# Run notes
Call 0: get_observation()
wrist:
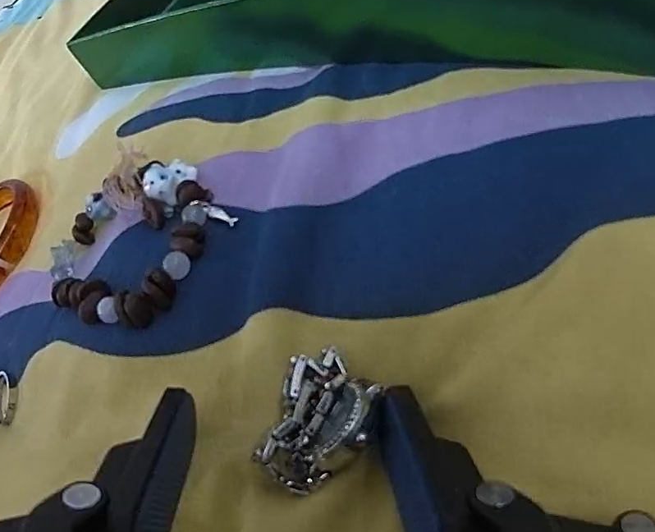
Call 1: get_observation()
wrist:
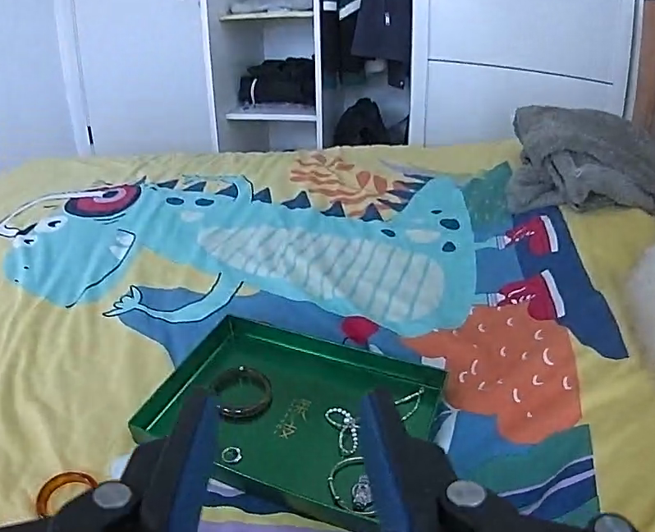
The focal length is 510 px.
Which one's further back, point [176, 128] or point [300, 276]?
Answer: Point [176, 128]
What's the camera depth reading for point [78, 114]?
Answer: About 2.495m
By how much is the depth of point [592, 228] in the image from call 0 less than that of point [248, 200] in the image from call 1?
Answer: 0.948m
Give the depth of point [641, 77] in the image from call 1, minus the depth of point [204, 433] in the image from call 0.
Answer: 1.036m
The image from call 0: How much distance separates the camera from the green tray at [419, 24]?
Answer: About 0.149m
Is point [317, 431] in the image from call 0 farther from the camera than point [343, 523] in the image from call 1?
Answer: No
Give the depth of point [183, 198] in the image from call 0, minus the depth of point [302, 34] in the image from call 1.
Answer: -1.848m
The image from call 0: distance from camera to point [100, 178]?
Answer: About 0.189m
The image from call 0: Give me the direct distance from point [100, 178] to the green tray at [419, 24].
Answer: About 0.137m
